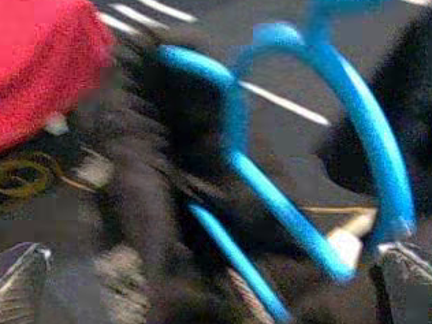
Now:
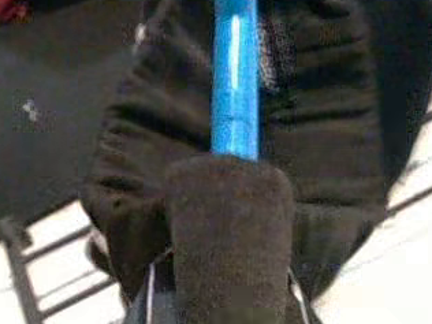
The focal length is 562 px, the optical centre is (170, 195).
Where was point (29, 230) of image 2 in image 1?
out of view
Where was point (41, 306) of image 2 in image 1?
out of view
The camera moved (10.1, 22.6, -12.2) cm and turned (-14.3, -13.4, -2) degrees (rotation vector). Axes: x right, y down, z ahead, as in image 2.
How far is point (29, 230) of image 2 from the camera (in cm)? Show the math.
Same point in image 1: out of view, so can't triangulate
Depth by eye: about 103.4 cm
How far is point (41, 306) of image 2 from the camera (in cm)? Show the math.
Same point in image 1: out of view, so can't triangulate
Depth by eye: about 91.8 cm
